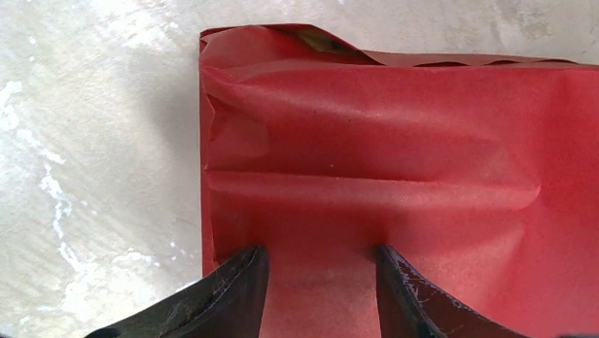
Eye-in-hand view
**Question:** Depth estimate for the spot at pixel (x=59, y=6), please.
**Answer:** I'd say 171 millimetres.

**Question:** For this photo, is the spot at pixel (x=286, y=34) or the spot at pixel (x=468, y=196) closer to the camera?
**Answer:** the spot at pixel (x=468, y=196)

**Question:** From the camera, how far is the spot at pixel (x=49, y=142)?
**Answer:** It's roughly 180 millimetres from the lens.

